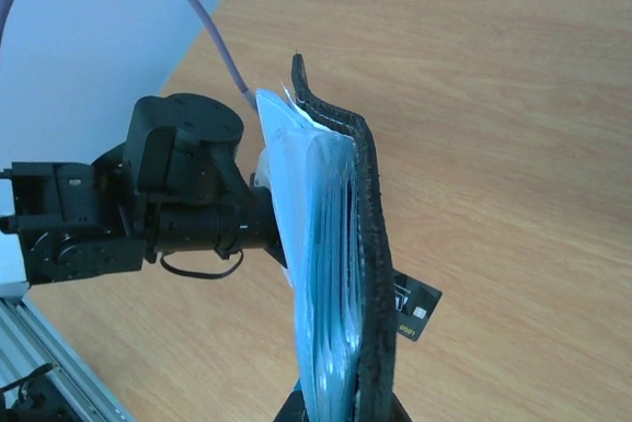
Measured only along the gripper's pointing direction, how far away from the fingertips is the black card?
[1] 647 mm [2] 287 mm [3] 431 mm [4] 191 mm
[2]
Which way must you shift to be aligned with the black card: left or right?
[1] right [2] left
[1]
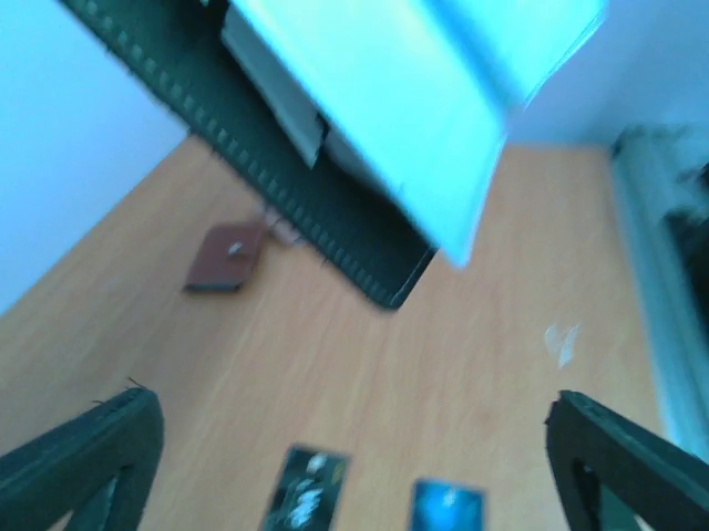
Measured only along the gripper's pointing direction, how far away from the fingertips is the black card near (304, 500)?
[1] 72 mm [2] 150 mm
[2]
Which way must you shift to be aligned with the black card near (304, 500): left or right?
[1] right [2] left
[2]
